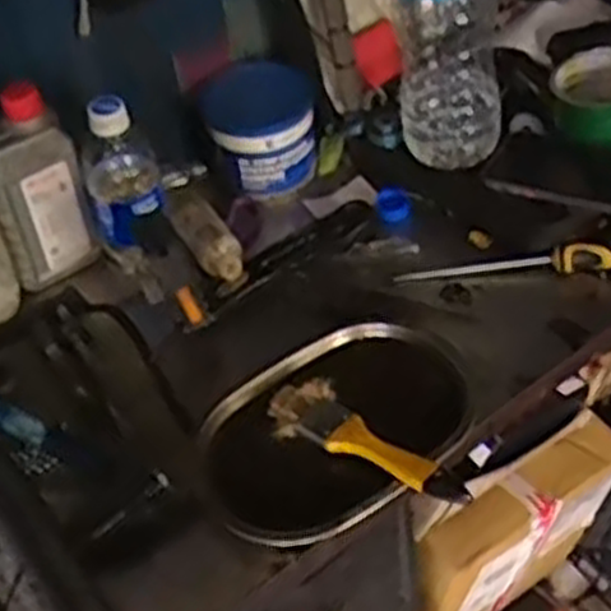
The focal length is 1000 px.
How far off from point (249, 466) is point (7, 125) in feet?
1.10

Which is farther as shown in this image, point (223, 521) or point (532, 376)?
point (532, 376)

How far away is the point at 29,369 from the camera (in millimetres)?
820

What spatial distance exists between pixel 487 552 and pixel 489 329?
12.02 inches

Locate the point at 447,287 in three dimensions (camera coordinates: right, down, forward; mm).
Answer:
(121, -15, 849)

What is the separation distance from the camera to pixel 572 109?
86.5 centimetres

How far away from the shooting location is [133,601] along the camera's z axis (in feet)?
2.27

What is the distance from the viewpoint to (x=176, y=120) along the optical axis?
37.06 inches

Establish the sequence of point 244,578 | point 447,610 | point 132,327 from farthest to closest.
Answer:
point 447,610
point 132,327
point 244,578

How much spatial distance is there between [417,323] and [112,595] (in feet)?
1.02

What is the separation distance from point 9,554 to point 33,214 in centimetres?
33.0

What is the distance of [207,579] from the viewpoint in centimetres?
70.1

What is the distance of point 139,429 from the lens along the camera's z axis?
77.3cm

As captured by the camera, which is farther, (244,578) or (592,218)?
(592,218)

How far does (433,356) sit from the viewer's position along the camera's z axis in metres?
0.78

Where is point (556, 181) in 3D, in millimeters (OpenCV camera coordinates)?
(231, -114, 906)

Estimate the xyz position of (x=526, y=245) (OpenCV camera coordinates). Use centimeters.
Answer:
(19.2, -5.2, 86.1)

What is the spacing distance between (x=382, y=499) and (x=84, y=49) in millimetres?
451

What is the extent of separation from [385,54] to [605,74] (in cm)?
21.1

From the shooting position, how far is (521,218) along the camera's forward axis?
0.85m

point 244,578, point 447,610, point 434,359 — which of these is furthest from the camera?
point 447,610

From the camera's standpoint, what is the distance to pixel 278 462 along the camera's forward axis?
738 mm

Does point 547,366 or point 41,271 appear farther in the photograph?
point 41,271
